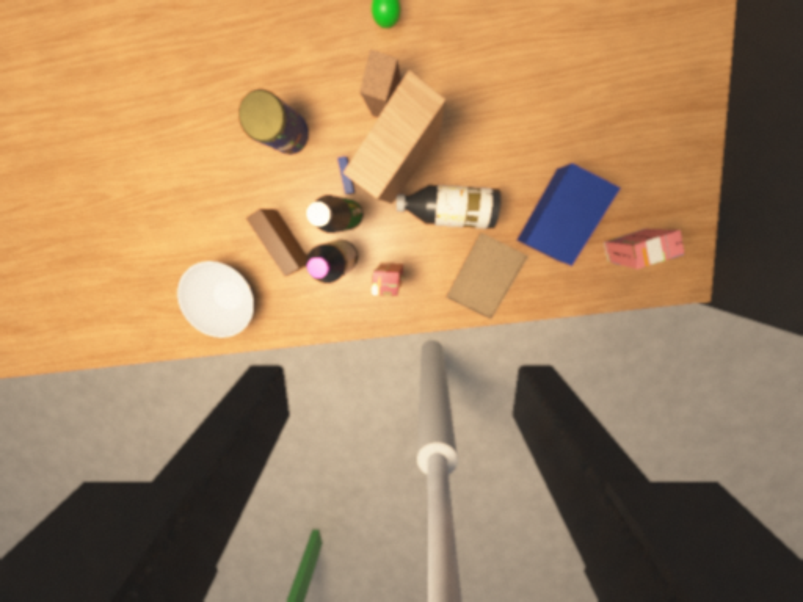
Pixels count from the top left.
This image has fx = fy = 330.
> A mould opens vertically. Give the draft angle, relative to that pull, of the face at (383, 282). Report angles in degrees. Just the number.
90
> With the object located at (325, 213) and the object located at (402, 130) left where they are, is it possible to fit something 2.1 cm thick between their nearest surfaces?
yes
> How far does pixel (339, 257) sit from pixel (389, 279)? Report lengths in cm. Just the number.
8.9
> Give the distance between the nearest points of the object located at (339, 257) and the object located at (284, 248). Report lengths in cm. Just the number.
2.7
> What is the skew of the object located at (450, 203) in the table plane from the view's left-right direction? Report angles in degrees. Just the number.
4
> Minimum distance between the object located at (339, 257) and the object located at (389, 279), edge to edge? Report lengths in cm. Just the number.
4.6
